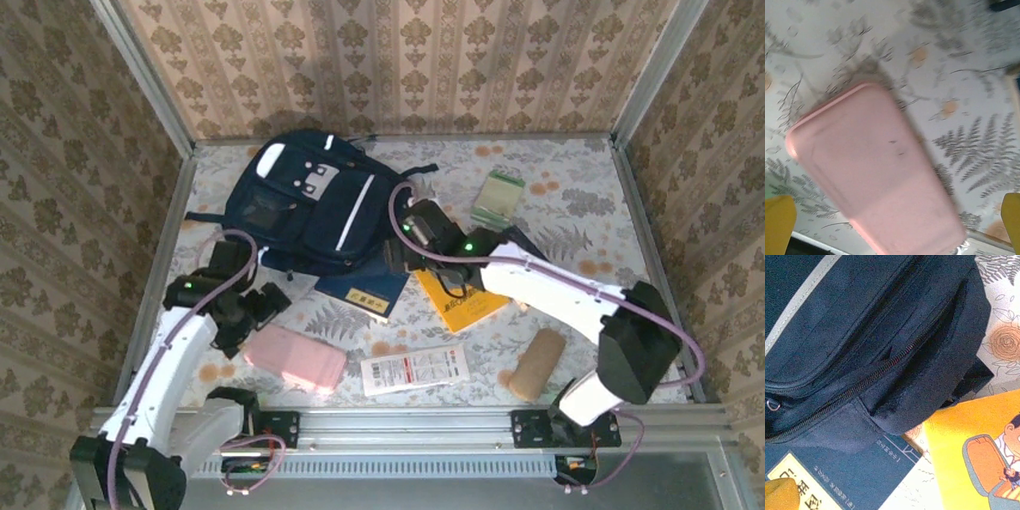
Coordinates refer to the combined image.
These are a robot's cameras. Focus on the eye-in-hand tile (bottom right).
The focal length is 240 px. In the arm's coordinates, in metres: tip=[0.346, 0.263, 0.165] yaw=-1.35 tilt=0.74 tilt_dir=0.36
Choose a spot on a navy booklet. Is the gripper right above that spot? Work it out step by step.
Navy booklet: at (849, 476)
Spot straight below the gripper: (926, 476)
Gap right in the picture: about -0.074 m
Gap up in the picture: about 0.001 m
Picture right, in the arm's axes = (cos(yaw), sin(yaw)) = (cos(-1.35), sin(-1.35)) = (0.219, -0.976)
Picture up, in the arm's axes = (-sin(yaw), cos(yaw)) = (0.976, 0.219)
Move = gap right * picture right + gap up * picture up = -0.074 * (0.219, -0.976) + 0.001 * (0.976, 0.219) = (-0.015, 0.072) m
New position = tip + move = (0.346, 0.263) + (-0.015, 0.072) = (0.331, 0.335) m
Length of the move = sqrt((-0.015)^2 + 0.072^2) = 0.074 m
Lined up (within 0.02 m)? 0.074 >= 0.02, so no
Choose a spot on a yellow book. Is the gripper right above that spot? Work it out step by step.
Yellow book: at (1016, 433)
Spot straight below the gripper: (926, 476)
Gap right in the picture: about 0.085 m
Gap up in the picture: about 0.036 m
Picture right, in the arm's axes = (cos(yaw), sin(yaw)) = (cos(-1.35), sin(-1.35)) = (0.219, -0.976)
Picture up, in the arm's axes = (-sin(yaw), cos(yaw)) = (0.976, 0.219)
Move = gap right * picture right + gap up * picture up = 0.085 * (0.219, -0.976) + 0.036 * (0.976, 0.219) = (0.054, -0.075) m
New position = tip + move = (0.346, 0.263) + (0.054, -0.075) = (0.400, 0.188) m
Length of the move = sqrt(0.054^2 + (-0.075)^2) = 0.092 m
Lined up (within 0.02 m)? 0.092 >= 0.02, so no
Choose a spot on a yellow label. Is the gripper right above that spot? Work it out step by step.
Yellow label: at (821, 499)
Spot straight below the gripper: (926, 476)
Gap right in the picture: about -0.100 m
Gap up in the picture: about -0.020 m
Picture right, in the arm's axes = (cos(yaw), sin(yaw)) = (cos(-1.35), sin(-1.35)) = (0.219, -0.976)
Picture up, in the arm's axes = (-sin(yaw), cos(yaw)) = (0.976, 0.219)
Move = gap right * picture right + gap up * picture up = -0.100 * (0.219, -0.976) + (-0.020) * (0.976, 0.219) = (-0.041, 0.093) m
New position = tip + move = (0.346, 0.263) + (-0.041, 0.093) = (0.305, 0.356) m
Length of the move = sqrt((-0.041)^2 + 0.093^2) = 0.102 m
Lined up (within 0.02 m)? 0.102 >= 0.02, so no
